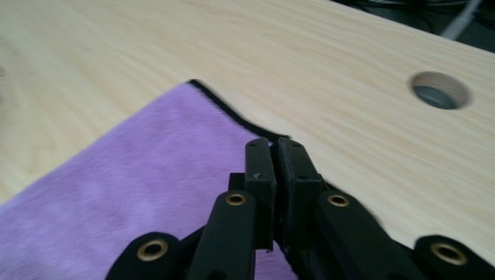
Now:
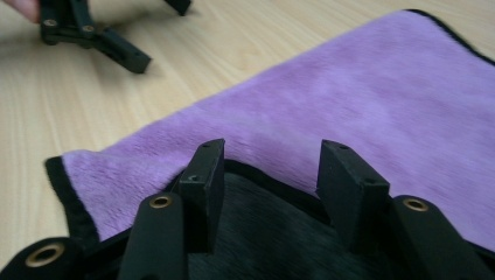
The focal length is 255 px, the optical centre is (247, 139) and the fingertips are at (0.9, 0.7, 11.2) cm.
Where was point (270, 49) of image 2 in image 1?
[68, 140]
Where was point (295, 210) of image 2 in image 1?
out of view
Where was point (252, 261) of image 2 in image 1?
out of view
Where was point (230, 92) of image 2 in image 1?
out of view
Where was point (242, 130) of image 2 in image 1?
out of view
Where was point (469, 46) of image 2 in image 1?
[236, 113]
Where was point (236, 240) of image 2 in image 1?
out of view
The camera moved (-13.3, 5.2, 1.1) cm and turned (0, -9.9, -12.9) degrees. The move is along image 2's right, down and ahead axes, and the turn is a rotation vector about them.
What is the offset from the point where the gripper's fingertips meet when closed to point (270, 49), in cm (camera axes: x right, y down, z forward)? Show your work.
Match in image 1: (68, 140)
Lens distortion: small
Corrected for the turn = (68, 140) rotated by (0, 9.9, 12.9) degrees = (131, 108)
Shift in x = 131 - 270 = -139 px
Pixels from centre = 131 - 247 = -116 px
Depth = (focal length × move right - pixels from centre × move ahead) / shift = (255 × (-13.3) - (-116) × 1.1) / (-139) = (-3391.5 - (-127.6)) / (-139) = -3263.9 / (-139) = 23.5 cm
Right of the camera = (x - centre x) × depth / focal length = (270 - 247) × 23.5 / 255 = 2.1 cm
Down from the camera = (y - centre y) × depth / focal length = (49 - 139) × 23.5 / 255 = -8.3 cm
From the fingertips = (right, down, depth) - fingertips = (2.1, -8.3, 23.5) - (0.9, 0.7, 11.2) = (1.2, -9.0, 12.3) cm
Between the fingers? no
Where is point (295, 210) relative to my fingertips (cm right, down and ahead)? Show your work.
Match in image 1: out of view, so can't triangulate
Depth by eye ≈ 12.5 cm
Right of the camera = (x - centre x) × depth / focal length = (295 - 247) × 12.5 / 255 = 2.4 cm
Down from the camera = (y - centre y) × depth / focal length = (210 - 139) × 12.5 / 255 = 3.5 cm
From the fingertips = (right, down, depth) - fingertips = (2.4, 3.5, 12.5) - (0.9, 0.7, 11.2) = (1.5, 2.8, 1.3) cm
Between the fingers? no
